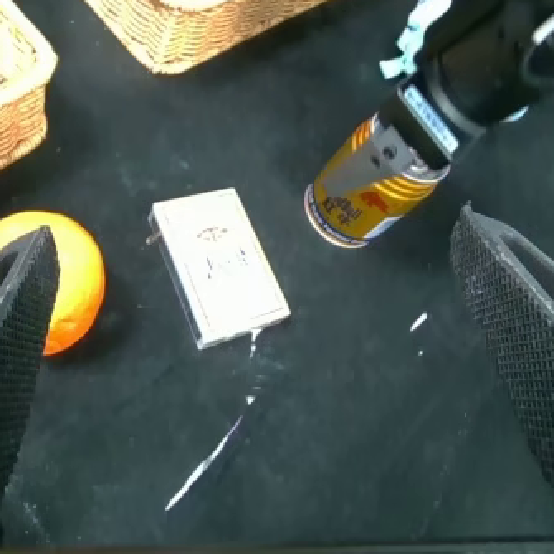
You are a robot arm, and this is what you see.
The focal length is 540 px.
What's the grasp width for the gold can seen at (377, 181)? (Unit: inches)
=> 2.4
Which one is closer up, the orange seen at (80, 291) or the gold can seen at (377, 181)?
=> orange
